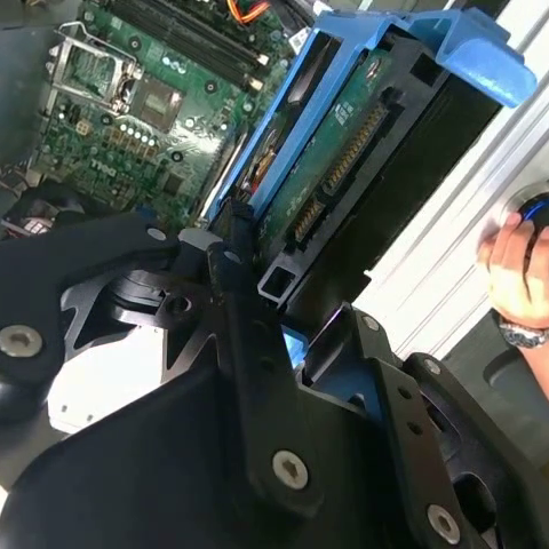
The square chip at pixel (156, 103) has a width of 4.2 cm.
